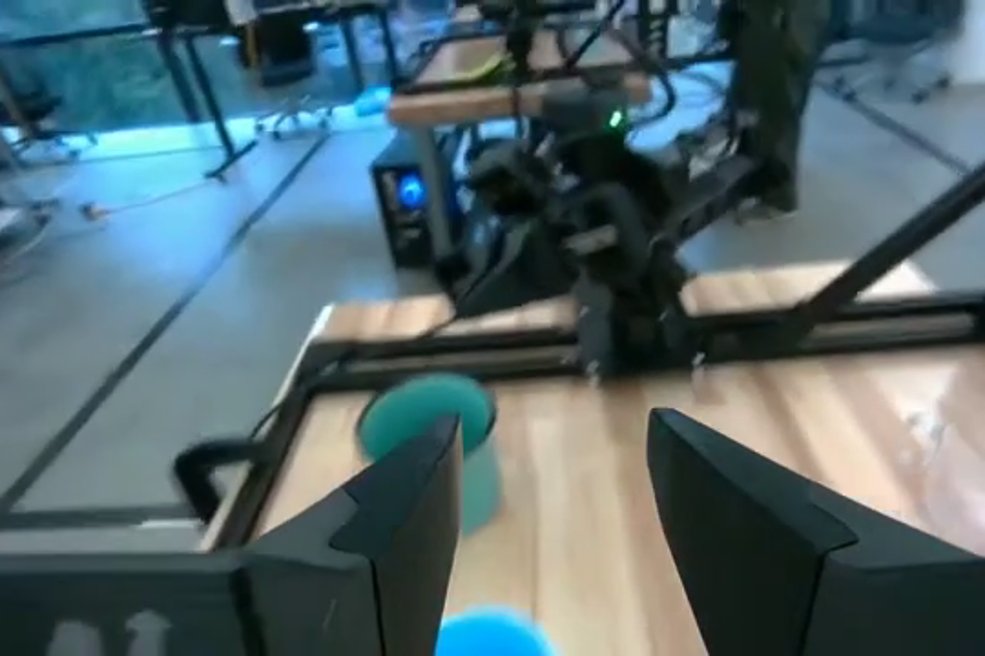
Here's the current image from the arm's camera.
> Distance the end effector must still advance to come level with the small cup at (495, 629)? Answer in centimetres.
15.6 centimetres
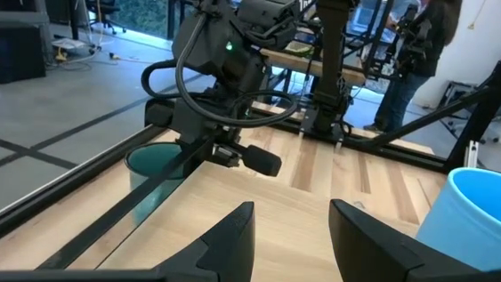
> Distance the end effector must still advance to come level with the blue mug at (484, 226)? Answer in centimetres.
3.4 centimetres
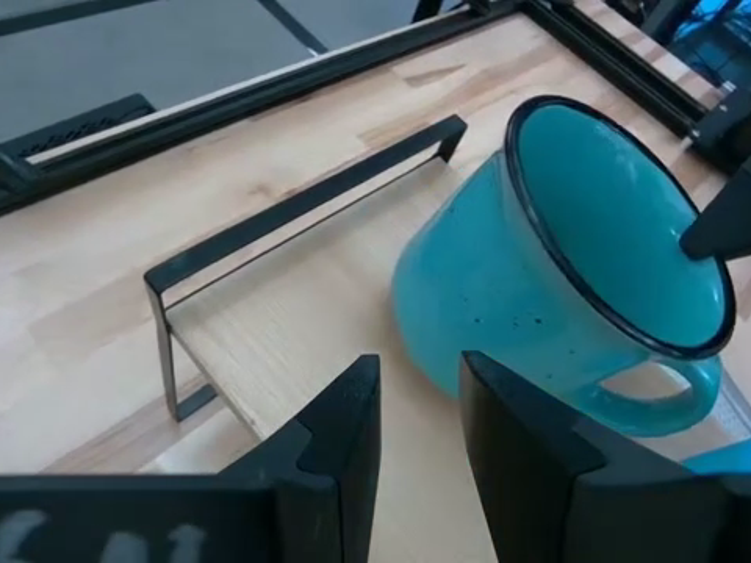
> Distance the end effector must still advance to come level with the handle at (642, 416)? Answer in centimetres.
8.2 centimetres
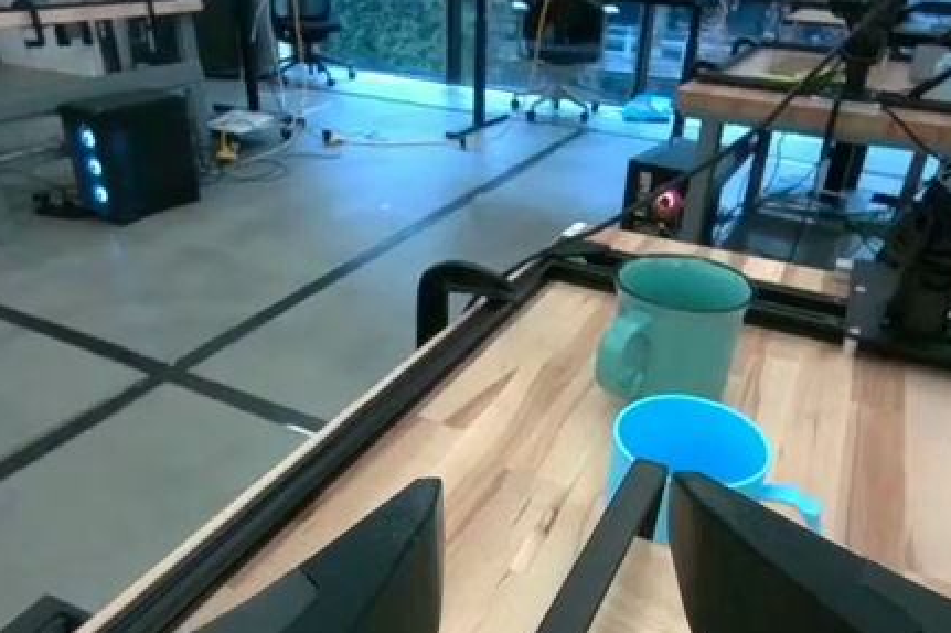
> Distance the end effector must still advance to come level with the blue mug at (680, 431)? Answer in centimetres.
30.2 centimetres
